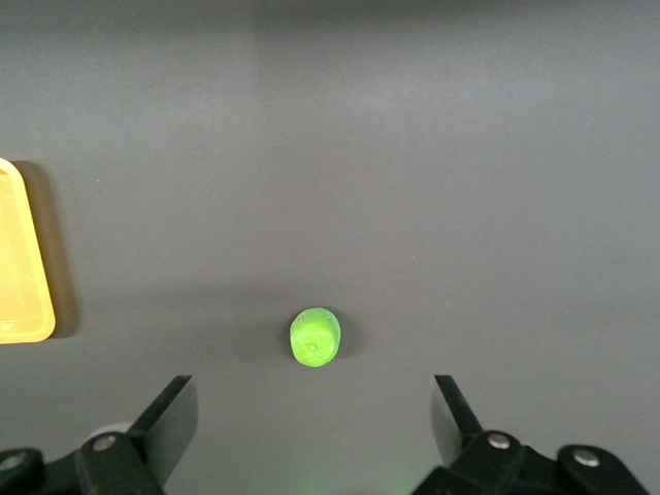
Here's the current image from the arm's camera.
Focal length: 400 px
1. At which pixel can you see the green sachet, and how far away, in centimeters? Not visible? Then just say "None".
None
